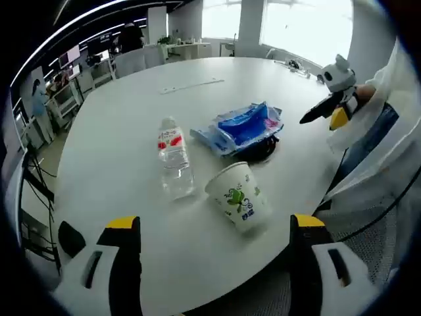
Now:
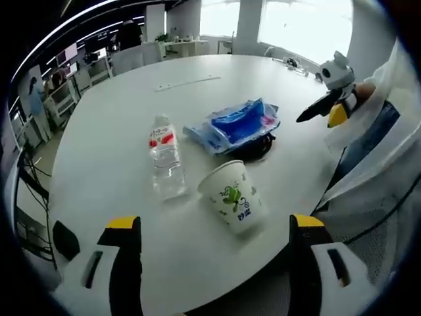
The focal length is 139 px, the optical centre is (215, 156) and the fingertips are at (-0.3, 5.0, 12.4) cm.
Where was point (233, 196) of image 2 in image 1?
[237, 198]
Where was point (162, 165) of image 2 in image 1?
[172, 166]
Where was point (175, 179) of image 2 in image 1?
[184, 179]
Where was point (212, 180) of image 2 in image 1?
[218, 180]
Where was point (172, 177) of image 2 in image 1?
[182, 177]
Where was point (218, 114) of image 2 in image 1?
[223, 117]
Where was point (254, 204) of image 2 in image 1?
[257, 204]
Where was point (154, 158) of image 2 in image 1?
[162, 159]
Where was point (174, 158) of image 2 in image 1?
[183, 160]
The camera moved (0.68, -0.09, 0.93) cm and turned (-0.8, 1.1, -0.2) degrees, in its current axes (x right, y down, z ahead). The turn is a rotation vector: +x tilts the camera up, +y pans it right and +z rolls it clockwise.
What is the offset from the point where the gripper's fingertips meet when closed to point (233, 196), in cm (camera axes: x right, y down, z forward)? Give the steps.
Match in image 1: (237, 198)
Lens distortion: small
Without the rotation = (237, 198) rotated by (0.8, -1.1, 0.2) degrees = (234, 196)
Parallax in x = 234 - 233 = 1 px, too small to triangulate
Depth by eye ≈ 15.7 cm
Right of the camera ≈ 2.1 cm
Down from the camera ≈ 4.7 cm
Offset = (right, down, depth) - fingertips = (2.1, 4.7, 15.7) - (-0.3, 5.0, 12.4) = (2.4, -0.3, 3.3) cm
Between the fingers? no
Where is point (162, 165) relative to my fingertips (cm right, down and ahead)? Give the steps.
Match in image 1: (172, 166)
Lens distortion: small
Without the rotation = (172, 166) rotated by (0.8, -1.1, 0.2) degrees = (169, 164)
Parallax in x = 169 - 162 = 7 px, too small to triangulate
Depth by eye ≈ 19.6 cm
Right of the camera ≈ -7.8 cm
Down from the camera ≈ 1.3 cm
Offset = (right, down, depth) - fingertips = (-7.8, 1.3, 19.6) - (-0.3, 5.0, 12.4) = (-7.5, -3.7, 7.2) cm
Between the fingers? no
